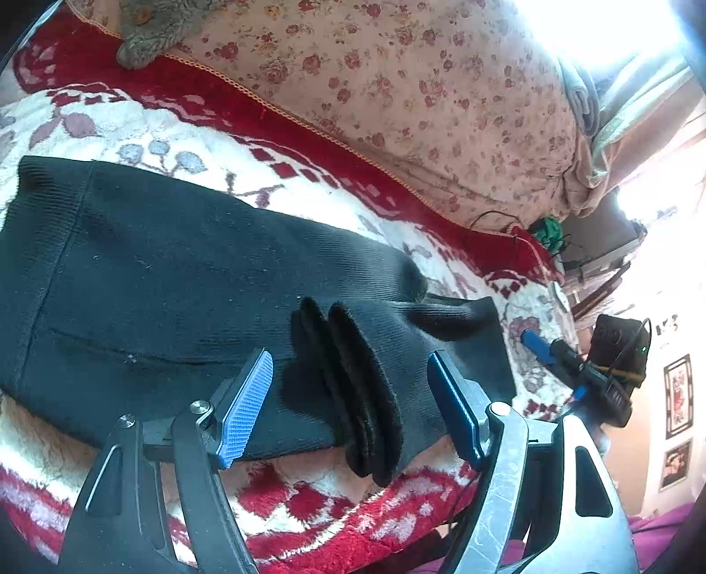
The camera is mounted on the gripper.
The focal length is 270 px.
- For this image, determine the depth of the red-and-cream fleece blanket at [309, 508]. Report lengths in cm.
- 12 centimeters
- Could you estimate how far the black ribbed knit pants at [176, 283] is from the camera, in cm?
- 11 centimeters
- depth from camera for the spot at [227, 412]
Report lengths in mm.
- 72 millimeters
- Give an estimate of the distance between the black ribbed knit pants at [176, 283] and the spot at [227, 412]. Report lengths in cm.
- 7 centimeters
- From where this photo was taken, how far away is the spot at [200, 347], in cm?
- 11 centimeters
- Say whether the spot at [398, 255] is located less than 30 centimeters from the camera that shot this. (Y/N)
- Y
